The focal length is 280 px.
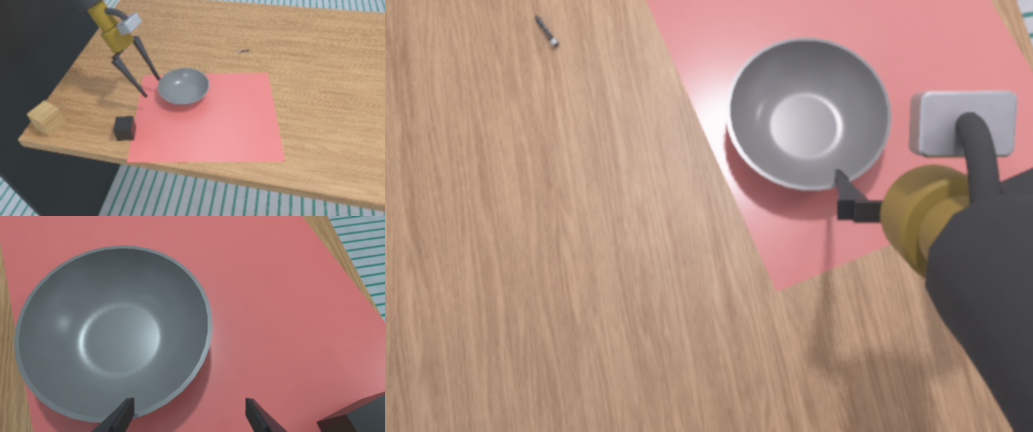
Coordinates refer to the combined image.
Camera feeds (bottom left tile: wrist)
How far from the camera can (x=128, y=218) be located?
28.1 centimetres

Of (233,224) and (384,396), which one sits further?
(233,224)

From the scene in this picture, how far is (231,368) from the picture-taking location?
21.8 centimetres

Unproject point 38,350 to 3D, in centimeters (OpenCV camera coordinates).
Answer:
(-10.7, 1.8, 19.6)

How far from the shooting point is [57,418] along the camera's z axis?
198 millimetres

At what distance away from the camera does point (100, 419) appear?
0.166 meters

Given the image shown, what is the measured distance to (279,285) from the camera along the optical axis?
0.825 feet

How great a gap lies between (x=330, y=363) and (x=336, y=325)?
0.035 m

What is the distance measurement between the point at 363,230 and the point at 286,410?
1.697 m

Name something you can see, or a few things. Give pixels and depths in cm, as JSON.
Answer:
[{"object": "bowl", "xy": [112, 332], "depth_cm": 22.3}]

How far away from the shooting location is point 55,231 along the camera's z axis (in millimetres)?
270

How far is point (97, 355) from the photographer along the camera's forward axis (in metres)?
0.215

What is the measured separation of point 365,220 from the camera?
1572mm

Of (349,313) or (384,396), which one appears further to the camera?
(349,313)

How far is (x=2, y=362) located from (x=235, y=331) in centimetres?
18.2

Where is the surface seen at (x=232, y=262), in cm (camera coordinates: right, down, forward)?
(3.7, -5.7, 26.1)

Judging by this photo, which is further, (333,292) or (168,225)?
(168,225)

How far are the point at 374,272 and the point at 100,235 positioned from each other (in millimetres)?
1541
